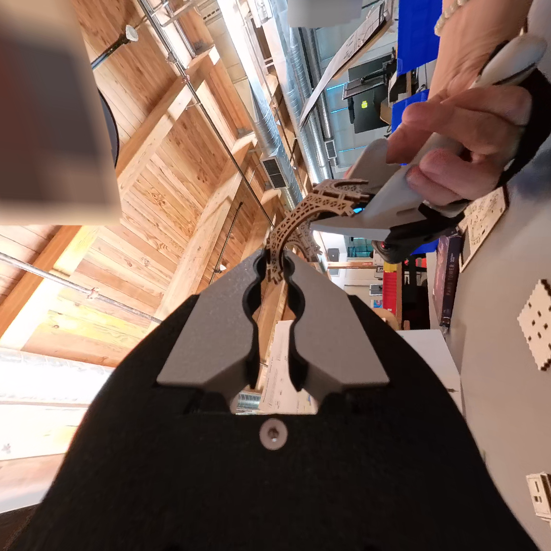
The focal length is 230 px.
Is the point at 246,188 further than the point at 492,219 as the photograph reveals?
Yes

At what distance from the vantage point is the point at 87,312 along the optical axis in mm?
2266

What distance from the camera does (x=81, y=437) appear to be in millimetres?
53

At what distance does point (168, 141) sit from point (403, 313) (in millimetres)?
3356

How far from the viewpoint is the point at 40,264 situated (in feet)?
5.997

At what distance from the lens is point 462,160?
0.153 m

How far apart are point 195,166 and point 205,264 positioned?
153.7 cm

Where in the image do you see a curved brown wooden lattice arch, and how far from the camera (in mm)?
(301, 214), 150 mm

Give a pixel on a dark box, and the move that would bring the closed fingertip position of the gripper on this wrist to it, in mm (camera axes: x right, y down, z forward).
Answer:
(447, 286), offset (289, 33, 236)

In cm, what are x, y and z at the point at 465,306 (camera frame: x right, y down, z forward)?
(27.6, 4.4, 33.6)

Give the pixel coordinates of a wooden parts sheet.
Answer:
[483, 220]

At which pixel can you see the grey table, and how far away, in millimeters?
(506, 417), 213 millimeters

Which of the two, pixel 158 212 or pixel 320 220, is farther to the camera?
pixel 158 212

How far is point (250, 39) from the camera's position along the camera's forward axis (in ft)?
12.953

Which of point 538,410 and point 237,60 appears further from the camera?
point 237,60

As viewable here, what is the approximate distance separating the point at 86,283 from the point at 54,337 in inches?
20.71

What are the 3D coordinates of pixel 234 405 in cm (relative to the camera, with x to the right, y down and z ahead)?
(-53.7, 171.4, 303.8)

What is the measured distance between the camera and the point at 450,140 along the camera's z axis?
0.163 metres

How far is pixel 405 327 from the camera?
64.60 inches

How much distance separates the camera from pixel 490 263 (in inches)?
10.07

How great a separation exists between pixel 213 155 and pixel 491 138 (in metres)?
4.242
